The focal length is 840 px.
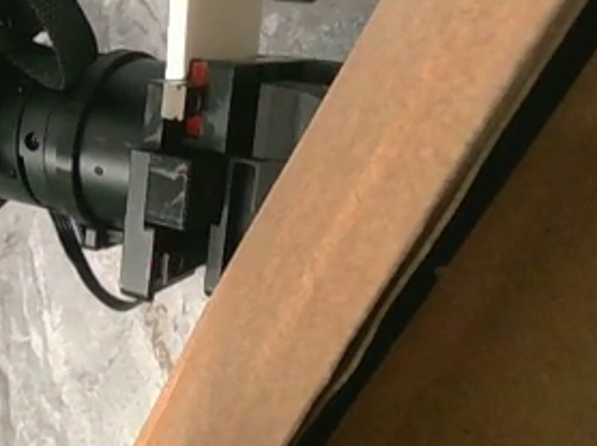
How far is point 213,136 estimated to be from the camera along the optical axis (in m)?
0.22

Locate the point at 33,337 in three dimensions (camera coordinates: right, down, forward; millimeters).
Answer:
(-169, 74, 520)

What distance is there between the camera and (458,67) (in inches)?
2.66

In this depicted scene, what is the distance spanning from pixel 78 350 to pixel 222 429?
0.41 m

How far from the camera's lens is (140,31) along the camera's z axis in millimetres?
472

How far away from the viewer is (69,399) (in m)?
0.47

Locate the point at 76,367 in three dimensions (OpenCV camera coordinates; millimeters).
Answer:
(-127, 83, 468)

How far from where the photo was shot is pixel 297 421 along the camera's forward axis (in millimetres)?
69

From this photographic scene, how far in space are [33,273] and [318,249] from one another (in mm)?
493

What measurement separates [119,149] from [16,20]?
5.1cm

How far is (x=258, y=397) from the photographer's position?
0.248ft

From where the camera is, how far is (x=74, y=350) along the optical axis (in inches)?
18.66

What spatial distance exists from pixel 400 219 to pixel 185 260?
168 mm

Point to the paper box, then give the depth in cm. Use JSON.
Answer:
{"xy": [492, 5], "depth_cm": 6.7}

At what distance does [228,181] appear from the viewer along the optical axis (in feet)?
0.74
